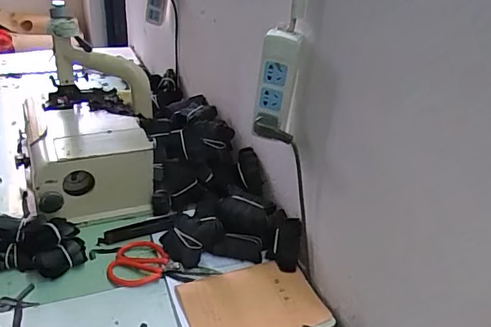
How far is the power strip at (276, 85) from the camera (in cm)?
66.4
